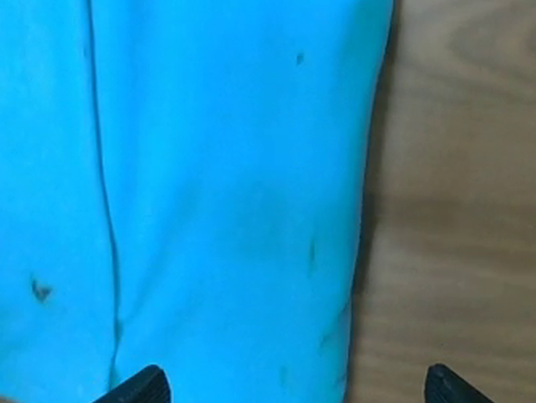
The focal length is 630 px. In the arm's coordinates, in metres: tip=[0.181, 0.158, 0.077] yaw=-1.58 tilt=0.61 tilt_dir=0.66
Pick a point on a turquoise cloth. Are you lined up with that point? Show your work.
Turquoise cloth: at (127, 93)
Going straight down, the gripper lands at: (379, 283)
Offset right in the picture ≈ -0.087 m
Offset up in the picture ≈ 0.057 m
Picture right, in the arm's axes = (cos(yaw), sin(yaw)) = (cos(-1.58), sin(-1.58)) = (-0.009, -1.000)
Picture up, in the arm's axes = (-sin(yaw), cos(yaw)) = (1.000, -0.009)
Move = offset right * picture right + offset up * picture up = -0.087 * (-0.009, -1.000) + 0.057 * (1.000, -0.009) = (0.058, 0.086) m
New position = tip + move = (0.181, 0.158) + (0.058, 0.086) = (0.239, 0.244) m
Distance to move = sqrt(0.058^2 + 0.086^2) = 0.104 m
Lined up (within 0.02 m)? 0.104 >= 0.02, so no
